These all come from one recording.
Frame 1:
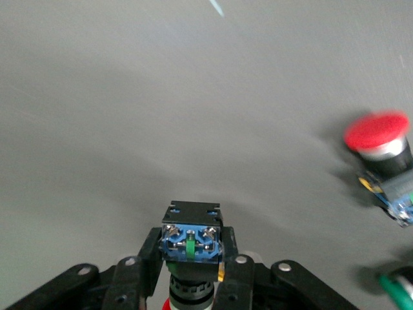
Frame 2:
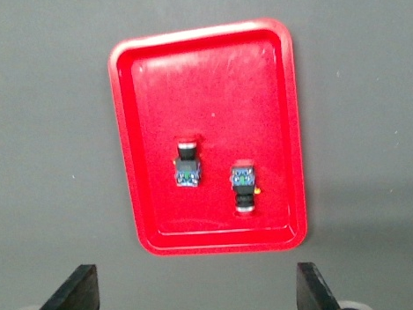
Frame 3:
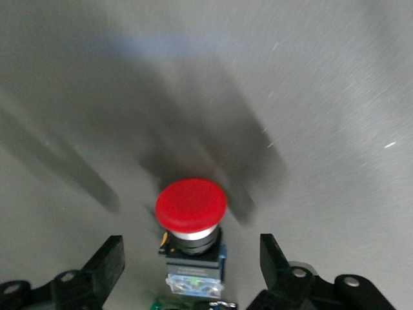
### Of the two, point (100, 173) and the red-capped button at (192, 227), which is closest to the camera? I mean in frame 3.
the red-capped button at (192, 227)

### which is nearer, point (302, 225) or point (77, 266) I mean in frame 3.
point (302, 225)

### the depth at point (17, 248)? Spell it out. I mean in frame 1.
twenty-five centimetres

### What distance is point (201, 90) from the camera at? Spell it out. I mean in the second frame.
fifty-one centimetres

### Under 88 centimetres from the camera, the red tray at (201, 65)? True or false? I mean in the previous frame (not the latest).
true

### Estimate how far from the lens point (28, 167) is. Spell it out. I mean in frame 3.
sixteen centimetres

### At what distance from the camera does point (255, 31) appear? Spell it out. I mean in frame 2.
forty-seven centimetres

